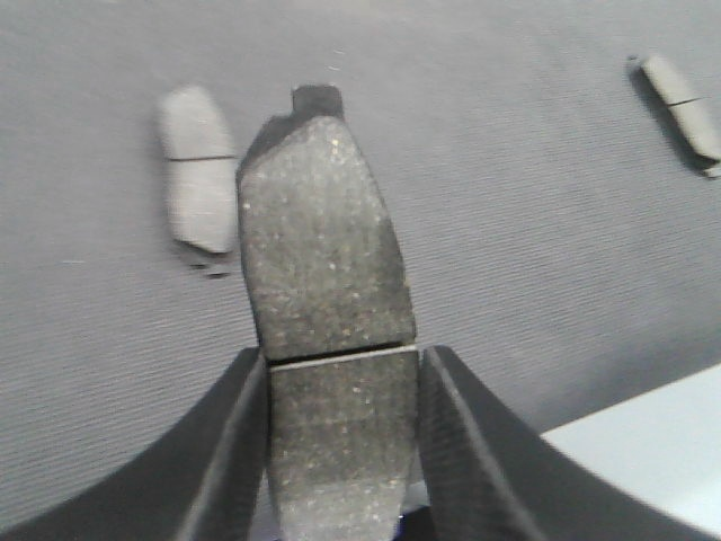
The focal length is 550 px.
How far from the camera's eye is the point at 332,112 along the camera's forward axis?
12.0 cm

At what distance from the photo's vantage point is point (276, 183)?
0.115 meters

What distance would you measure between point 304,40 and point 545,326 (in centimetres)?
23.8

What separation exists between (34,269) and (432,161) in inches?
9.13

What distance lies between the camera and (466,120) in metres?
0.382

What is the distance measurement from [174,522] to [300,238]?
0.202 feet

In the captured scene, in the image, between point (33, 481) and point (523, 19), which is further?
point (523, 19)

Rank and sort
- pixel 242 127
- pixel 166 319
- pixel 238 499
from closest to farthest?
pixel 238 499
pixel 166 319
pixel 242 127

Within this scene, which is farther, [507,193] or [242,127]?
[507,193]

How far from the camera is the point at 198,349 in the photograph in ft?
0.893

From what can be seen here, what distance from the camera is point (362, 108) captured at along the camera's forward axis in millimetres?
358

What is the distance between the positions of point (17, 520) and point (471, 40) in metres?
0.396

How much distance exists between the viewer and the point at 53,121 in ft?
0.972

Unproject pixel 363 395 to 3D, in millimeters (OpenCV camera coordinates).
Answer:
(4, 31, 118)

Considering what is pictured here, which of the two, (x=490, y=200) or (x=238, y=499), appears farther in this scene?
(x=490, y=200)

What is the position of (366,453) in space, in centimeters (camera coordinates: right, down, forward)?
(0.4, 4.4, 12.1)

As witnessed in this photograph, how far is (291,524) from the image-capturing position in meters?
0.125

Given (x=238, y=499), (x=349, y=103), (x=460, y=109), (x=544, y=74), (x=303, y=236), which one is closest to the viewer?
(x=238, y=499)

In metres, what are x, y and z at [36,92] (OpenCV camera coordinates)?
(-0.166, -0.084, 0.300)

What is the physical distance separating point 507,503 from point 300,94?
94mm

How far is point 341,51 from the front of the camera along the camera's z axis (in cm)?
37.4

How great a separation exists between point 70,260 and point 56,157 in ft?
0.190

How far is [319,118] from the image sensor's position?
0.117 metres
